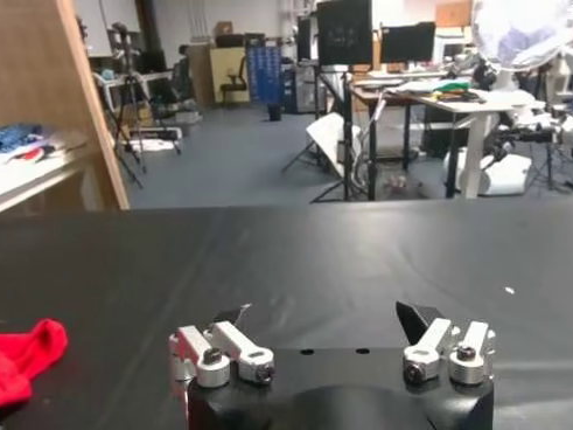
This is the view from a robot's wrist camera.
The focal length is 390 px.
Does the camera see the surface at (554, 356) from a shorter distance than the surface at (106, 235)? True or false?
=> True.
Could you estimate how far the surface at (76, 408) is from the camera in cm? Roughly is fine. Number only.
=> 30
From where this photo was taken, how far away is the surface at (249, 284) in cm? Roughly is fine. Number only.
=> 43
